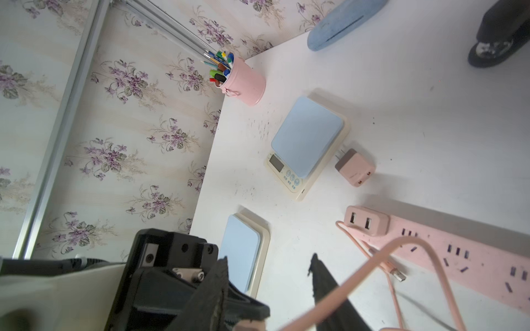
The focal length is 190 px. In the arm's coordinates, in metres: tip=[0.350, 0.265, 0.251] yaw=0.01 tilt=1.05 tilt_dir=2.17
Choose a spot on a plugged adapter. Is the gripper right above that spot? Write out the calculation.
Plugged adapter: pixel (367, 224)
Where the gripper would land: (389, 248)
Gap right in the picture ≈ -0.003 m
Gap up in the picture ≈ 0.028 m
Picture right, in the arm's axes = (cos(yaw), sin(yaw)) = (cos(0.01), sin(0.01)) = (1.000, 0.010)
Picture up, in the arm's axes = (-sin(yaw), cos(yaw)) = (-0.010, 1.000)
Move = gap right × picture right + gap up × picture up = -0.003 × (1.000, 0.010) + 0.028 × (-0.010, 1.000) = (-0.003, 0.028) m
New position = tip + move = (0.350, 0.265) + (-0.003, 0.028) = (0.347, 0.293) m
Distance to move = √((-0.003)² + 0.028²) = 0.028 m
Lined up (within 0.02 m)? 0.028 ≥ 0.02, so no
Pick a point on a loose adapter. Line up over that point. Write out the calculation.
Loose adapter: pixel (355, 169)
Where the gripper would land: (389, 248)
Gap right in the picture ≈ -0.021 m
Gap up in the picture ≈ 0.108 m
Picture right, in the arm's axes = (cos(yaw), sin(yaw)) = (cos(0.01), sin(0.01)) = (1.000, 0.010)
Picture up, in the arm's axes = (-sin(yaw), cos(yaw)) = (-0.010, 1.000)
Move = gap right × picture right + gap up × picture up = -0.021 × (1.000, 0.010) + 0.108 × (-0.010, 1.000) = (-0.022, 0.108) m
New position = tip + move = (0.350, 0.265) + (-0.022, 0.108) = (0.328, 0.373) m
Distance to move = √((-0.022)² + 0.108²) = 0.110 m
Lined up already (within 0.02 m)? 0.110 ≥ 0.02, so no
